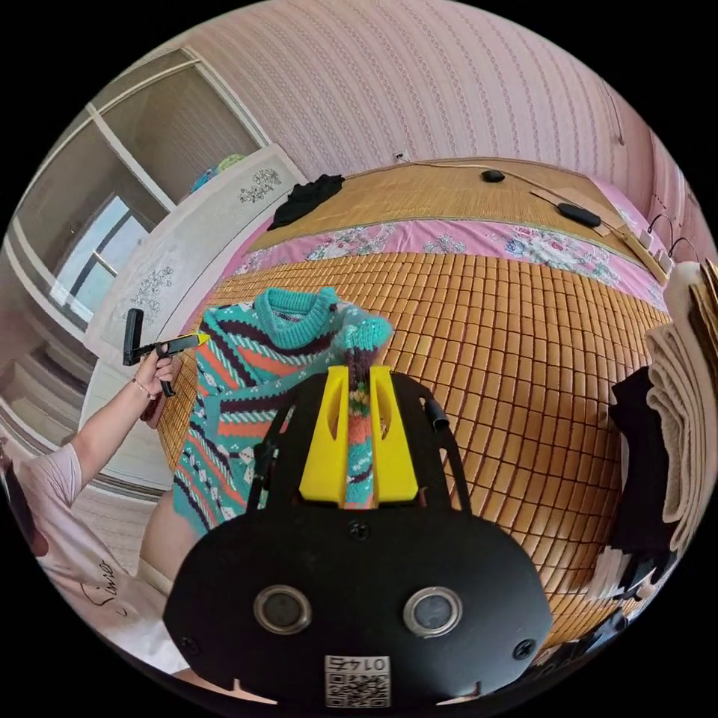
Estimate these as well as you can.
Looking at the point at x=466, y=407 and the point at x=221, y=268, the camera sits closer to the point at x=466, y=407.
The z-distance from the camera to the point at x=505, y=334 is 316 mm.
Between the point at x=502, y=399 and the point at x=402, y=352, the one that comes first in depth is the point at x=502, y=399.
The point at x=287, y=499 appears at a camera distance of 55 mm.
